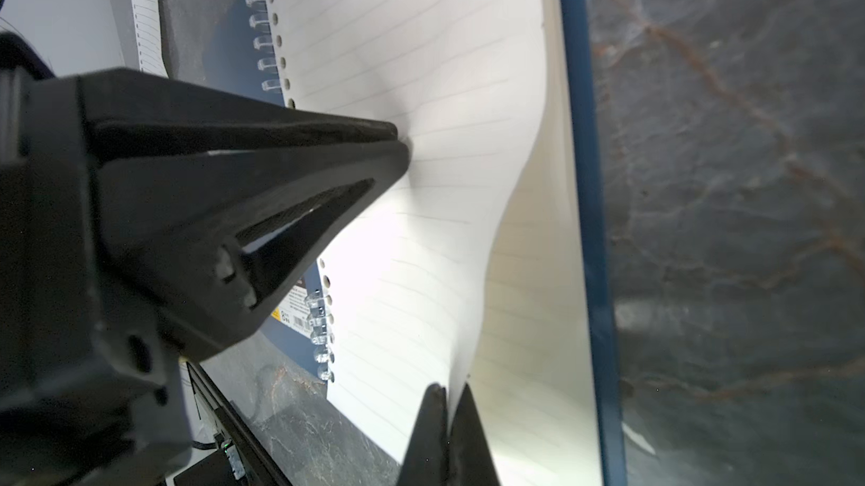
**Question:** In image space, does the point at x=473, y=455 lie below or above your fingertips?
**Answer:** Below

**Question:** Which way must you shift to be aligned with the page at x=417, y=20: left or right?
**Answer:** Left

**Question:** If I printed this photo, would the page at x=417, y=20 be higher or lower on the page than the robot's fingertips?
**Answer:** Higher

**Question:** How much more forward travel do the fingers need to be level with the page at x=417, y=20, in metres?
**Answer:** 0.059 m

